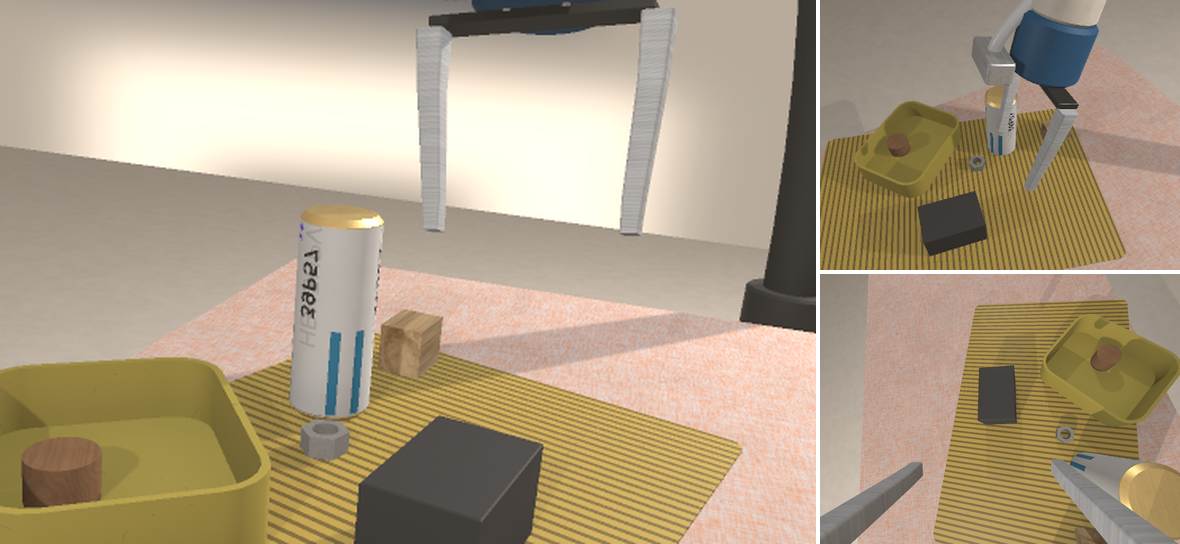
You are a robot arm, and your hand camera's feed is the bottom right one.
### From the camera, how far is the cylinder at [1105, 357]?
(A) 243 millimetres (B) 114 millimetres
A

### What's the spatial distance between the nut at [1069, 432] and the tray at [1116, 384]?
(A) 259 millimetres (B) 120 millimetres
B

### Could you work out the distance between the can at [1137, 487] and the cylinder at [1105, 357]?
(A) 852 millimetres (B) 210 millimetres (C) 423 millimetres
B

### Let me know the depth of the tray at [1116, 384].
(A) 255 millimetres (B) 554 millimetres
A

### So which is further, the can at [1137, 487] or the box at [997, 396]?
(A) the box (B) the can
A

